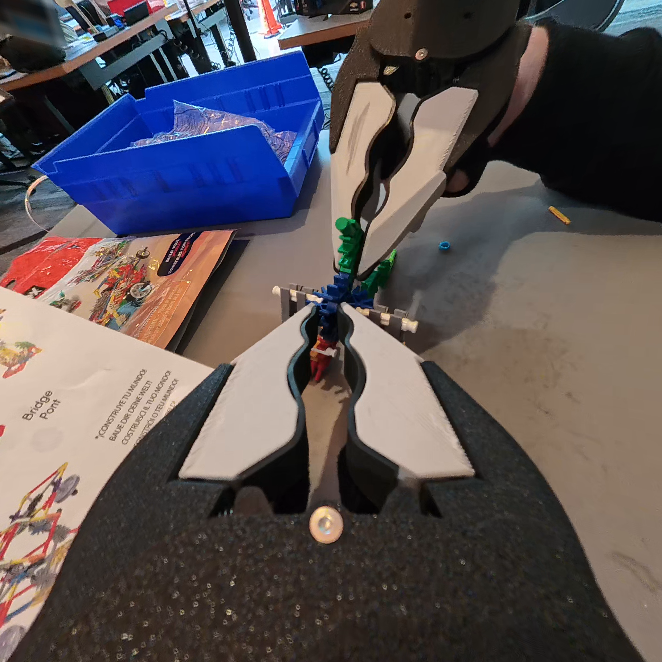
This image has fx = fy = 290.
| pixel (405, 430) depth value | 2.8 in |
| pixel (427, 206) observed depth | 6.0 in |
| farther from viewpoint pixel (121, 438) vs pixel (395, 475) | Pixel (121, 438) |
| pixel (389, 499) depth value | 2.2 in |
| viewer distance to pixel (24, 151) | 99.4 in |
